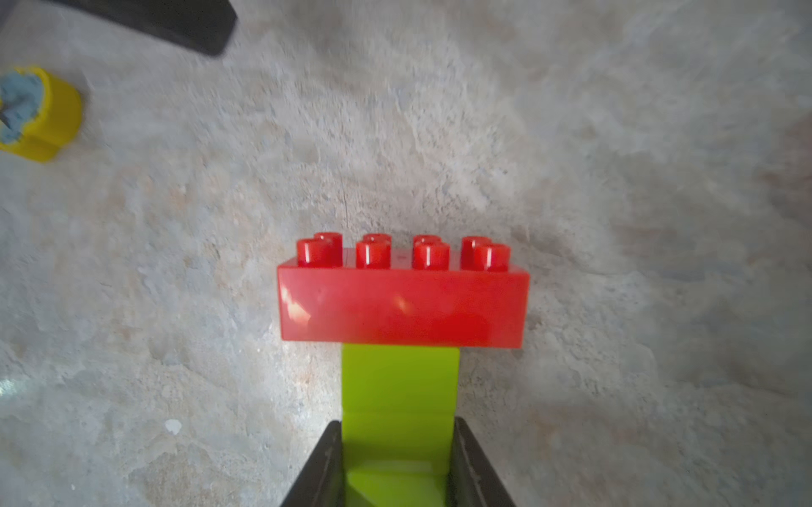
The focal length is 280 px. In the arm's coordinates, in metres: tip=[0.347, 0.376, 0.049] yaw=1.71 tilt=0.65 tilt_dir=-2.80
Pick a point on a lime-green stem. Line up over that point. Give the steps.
Lime-green stem: pixel (400, 382)
Going straight down, the gripper lands at: (395, 430)
Gap right in the picture ≈ 0.003 m
Gap up in the picture ≈ 0.018 m
Picture right, in the arm's axes = (cos(yaw), sin(yaw)) = (cos(1.71), sin(1.71)) = (-0.139, 0.990)
Picture up, in the arm's axes = (-sin(yaw), cos(yaw)) = (-0.990, -0.139)
Move = gap right * picture right + gap up * picture up = 0.003 * (-0.139, 0.990) + 0.018 * (-0.990, -0.139) = (-0.018, 0.000) m
Target = tip + move = (0.347, 0.376) + (-0.018, 0.000) = (0.329, 0.376) m
Length of the move = sqrt((-0.018)^2 + 0.000^2) = 0.018 m
Already lined up (within 0.02 m)? 0.018 < 0.02, so yes
